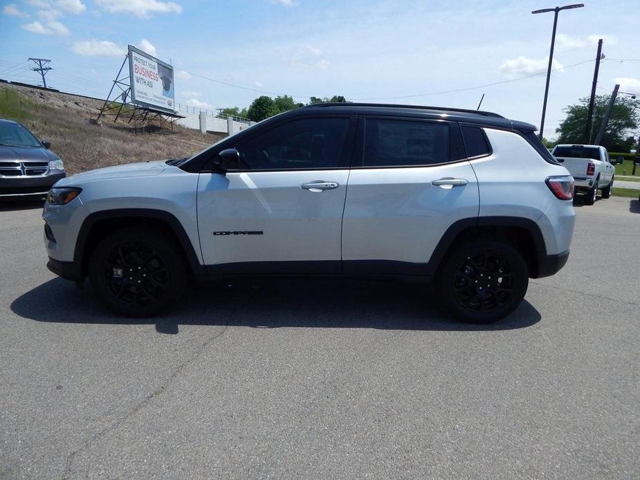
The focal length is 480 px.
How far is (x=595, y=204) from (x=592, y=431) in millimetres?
14569

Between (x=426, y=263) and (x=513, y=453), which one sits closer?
(x=513, y=453)

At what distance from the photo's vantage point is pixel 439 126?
168 inches

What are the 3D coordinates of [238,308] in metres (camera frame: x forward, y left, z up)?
(4.58, 0.78, -0.66)

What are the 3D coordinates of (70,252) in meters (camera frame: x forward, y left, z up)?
(4.13, 2.16, -0.10)

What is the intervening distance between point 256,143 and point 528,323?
9.81ft

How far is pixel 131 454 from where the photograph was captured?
2490mm

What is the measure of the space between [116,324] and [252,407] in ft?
6.10

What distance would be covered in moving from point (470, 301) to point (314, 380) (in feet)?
5.92

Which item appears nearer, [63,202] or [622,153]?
[63,202]

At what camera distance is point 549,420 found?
2.89 m

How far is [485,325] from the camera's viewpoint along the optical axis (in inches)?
172

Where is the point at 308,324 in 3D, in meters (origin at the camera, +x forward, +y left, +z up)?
(4.24, 0.10, -0.75)

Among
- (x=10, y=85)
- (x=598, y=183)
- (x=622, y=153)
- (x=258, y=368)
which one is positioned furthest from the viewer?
(x=622, y=153)

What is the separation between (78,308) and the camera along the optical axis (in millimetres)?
4496

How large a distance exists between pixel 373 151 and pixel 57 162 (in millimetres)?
8955

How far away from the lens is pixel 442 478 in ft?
7.80

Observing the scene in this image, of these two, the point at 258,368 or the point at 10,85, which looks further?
the point at 10,85

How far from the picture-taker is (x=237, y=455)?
98.9 inches

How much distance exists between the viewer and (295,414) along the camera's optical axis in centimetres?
288

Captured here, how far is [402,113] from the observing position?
14.1ft

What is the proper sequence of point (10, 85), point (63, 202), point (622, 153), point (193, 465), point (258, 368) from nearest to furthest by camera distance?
point (193, 465) → point (258, 368) → point (63, 202) → point (10, 85) → point (622, 153)

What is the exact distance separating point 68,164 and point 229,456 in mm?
17102
